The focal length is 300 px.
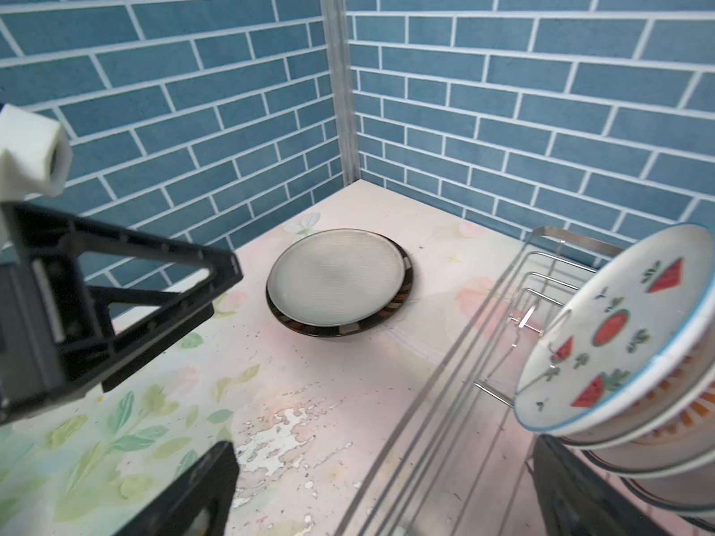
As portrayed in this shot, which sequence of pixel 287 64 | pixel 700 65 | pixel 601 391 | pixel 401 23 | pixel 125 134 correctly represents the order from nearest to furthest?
pixel 601 391
pixel 700 65
pixel 125 134
pixel 401 23
pixel 287 64

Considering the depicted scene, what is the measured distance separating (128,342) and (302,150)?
2.082 ft

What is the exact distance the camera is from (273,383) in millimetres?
380

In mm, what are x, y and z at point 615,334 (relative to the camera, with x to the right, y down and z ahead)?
(221, 53, 239)

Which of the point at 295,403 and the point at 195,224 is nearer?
the point at 295,403

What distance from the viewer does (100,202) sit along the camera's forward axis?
470 mm

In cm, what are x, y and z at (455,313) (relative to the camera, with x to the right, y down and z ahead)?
(14.5, 6.3, 43.0)

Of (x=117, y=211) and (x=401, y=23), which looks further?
(x=401, y=23)

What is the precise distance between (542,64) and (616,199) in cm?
21.2

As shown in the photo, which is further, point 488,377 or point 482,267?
point 482,267

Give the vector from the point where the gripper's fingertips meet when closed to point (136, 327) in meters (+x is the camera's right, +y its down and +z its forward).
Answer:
(-0.085, -0.034, 0.022)

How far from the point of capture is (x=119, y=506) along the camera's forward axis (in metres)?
0.301

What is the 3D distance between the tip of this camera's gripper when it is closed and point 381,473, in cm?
24.4

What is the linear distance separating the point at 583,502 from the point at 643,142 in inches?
19.43

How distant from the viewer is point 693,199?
36.2 centimetres

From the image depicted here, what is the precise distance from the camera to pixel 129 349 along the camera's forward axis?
10.9cm

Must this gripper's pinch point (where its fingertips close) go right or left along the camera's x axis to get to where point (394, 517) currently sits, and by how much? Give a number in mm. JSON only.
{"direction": "right", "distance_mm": 28}

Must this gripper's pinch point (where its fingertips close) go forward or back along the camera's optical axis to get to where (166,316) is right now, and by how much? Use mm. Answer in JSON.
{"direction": "forward", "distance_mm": 32}

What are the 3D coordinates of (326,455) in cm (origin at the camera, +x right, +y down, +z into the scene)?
(-3.1, 18.4, 31.0)

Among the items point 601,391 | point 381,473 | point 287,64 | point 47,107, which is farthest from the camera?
point 287,64

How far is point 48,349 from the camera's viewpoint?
0.321 ft

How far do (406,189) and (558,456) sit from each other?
0.677 m

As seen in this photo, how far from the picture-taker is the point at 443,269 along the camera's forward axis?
50.0cm

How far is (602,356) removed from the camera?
235 mm

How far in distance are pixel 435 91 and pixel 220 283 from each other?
549 millimetres

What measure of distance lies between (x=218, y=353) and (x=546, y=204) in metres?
0.560

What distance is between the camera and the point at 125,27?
426 millimetres
